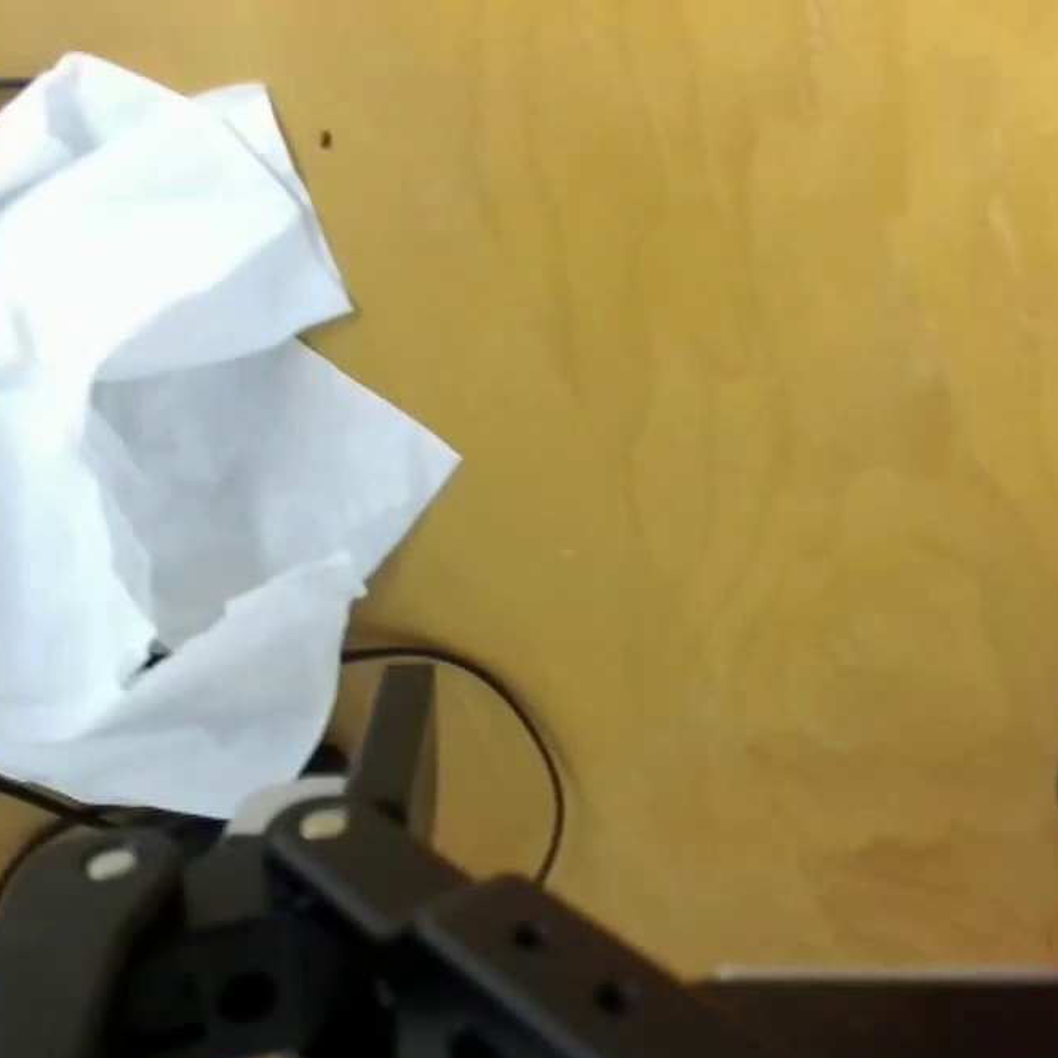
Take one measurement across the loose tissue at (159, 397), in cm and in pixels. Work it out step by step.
Actual size ≈ 20.0 cm
Opposite edges: (36, 786), (258, 86)
Size in pixels = √((258 - 36)² + (786 - 86)²) = 734 px
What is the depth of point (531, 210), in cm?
32.2
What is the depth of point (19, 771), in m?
0.324
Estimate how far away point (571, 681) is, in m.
0.388
